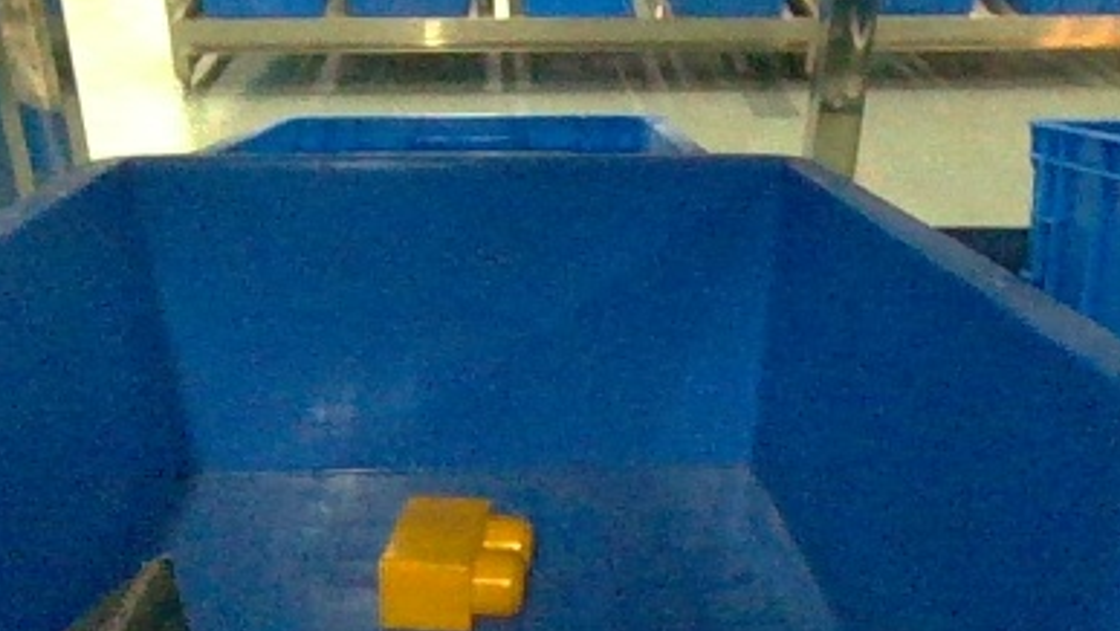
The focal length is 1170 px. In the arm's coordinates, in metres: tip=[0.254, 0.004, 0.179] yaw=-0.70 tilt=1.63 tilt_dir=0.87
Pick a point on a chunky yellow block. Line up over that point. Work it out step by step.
Chunky yellow block: pixel (458, 560)
Spot straight below the gripper: below the image
Offset right in the image ≈ -0.046 m
Offset up in the image ≈ 0.313 m
Image right, in the arm's axes = (cos(yaw), sin(yaw)) = (cos(-0.70), sin(-0.70)) = (0.765, -0.644)
Image up, in the arm's axes = (-sin(yaw), cos(yaw)) = (0.644, 0.765)
Move = offset right * image right + offset up * image up = -0.046 * (0.765, -0.644) + 0.313 * (0.644, 0.765) = (0.166, 0.269) m
Target = tip + move = (0.254, 0.004) + (0.166, 0.269) = (0.420, 0.273) m
Length of the move = sqrt(0.166^2 + 0.269^2) = 0.316 m
Lined up before moving (within 0.02 m)? 0.316 >= 0.02, so no
